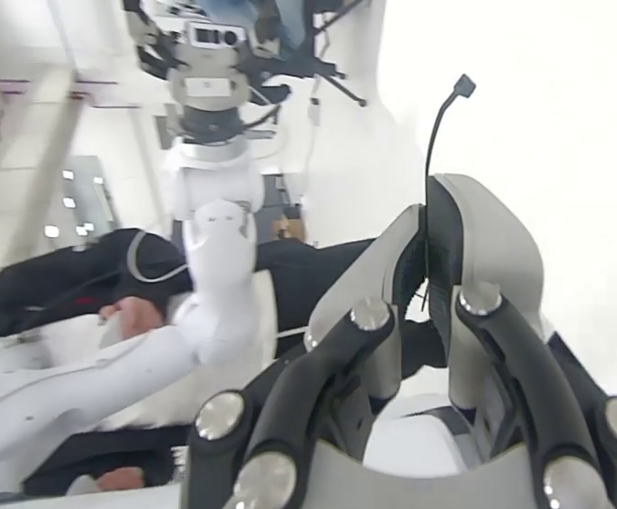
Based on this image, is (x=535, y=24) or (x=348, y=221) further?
(x=348, y=221)

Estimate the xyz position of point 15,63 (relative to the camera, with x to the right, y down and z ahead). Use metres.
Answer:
(-3.517, -2.493, 6.091)

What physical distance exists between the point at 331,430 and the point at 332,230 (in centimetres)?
359.9

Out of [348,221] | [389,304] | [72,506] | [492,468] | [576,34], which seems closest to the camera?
[492,468]

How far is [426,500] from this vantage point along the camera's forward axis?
0.192 feet

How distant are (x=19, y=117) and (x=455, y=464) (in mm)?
6777

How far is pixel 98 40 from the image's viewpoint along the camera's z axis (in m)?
5.975

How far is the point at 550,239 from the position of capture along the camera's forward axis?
31.3 cm

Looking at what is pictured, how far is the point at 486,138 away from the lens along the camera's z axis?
378 millimetres

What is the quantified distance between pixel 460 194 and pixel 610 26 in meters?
0.243

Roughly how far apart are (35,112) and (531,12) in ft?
22.229

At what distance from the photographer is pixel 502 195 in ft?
1.209

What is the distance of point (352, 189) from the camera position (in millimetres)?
2978

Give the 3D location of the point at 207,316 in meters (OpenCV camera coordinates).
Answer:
(-0.129, 0.082, 0.653)

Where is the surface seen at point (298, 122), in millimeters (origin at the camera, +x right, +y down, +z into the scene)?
(-68, -1327, 4073)

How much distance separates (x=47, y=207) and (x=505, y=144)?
6.343 meters

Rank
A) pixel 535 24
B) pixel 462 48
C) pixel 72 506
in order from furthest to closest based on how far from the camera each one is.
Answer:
pixel 72 506
pixel 462 48
pixel 535 24

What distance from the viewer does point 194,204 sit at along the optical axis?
1.820 ft

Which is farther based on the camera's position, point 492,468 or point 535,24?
point 535,24

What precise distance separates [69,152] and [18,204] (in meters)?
0.795

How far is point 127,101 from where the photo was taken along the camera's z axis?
6.023 meters

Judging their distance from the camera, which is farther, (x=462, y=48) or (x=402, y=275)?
(x=462, y=48)

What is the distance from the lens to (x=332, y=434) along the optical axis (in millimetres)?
77
